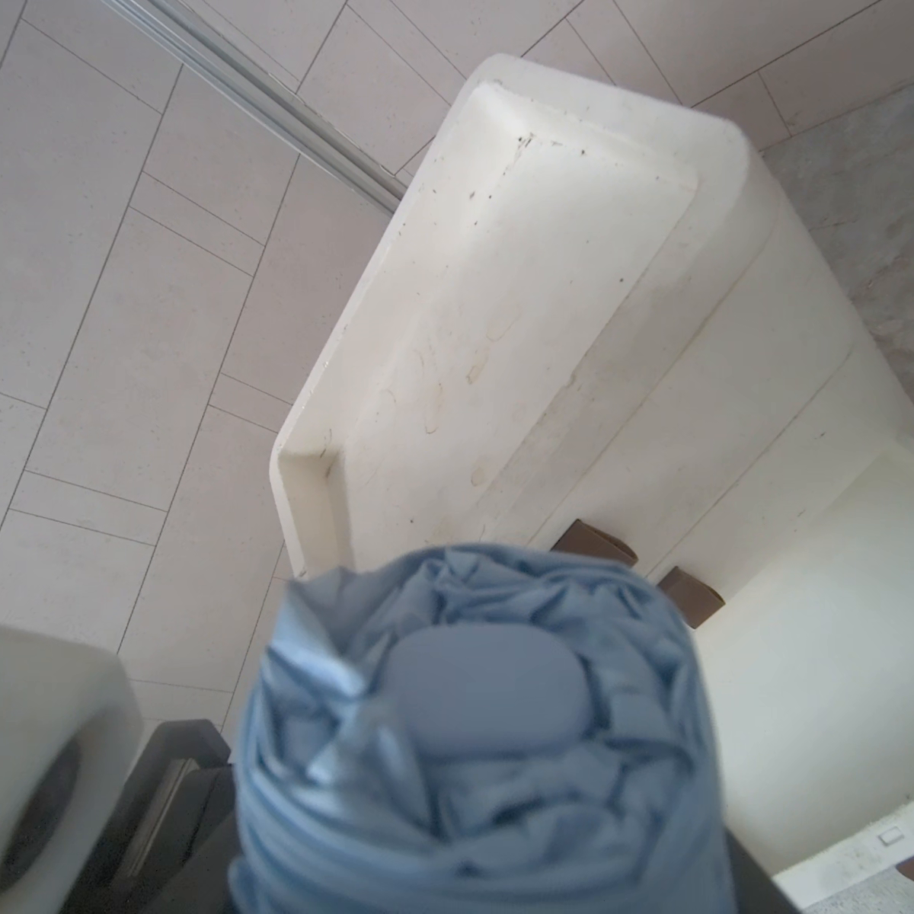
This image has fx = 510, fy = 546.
- forward gripper travel left to the small outlined rectangle at (892, 834): 68 millimetres
- planar end effector move to the small outlined rectangle at (892, 834): 176 millimetres to the right, 130 millimetres down
- the open drawer at (907, 616) offset left or right of the fingertips: 246 millimetres to the right
- viewer distance to the open drawer at (907, 616): 289 millimetres
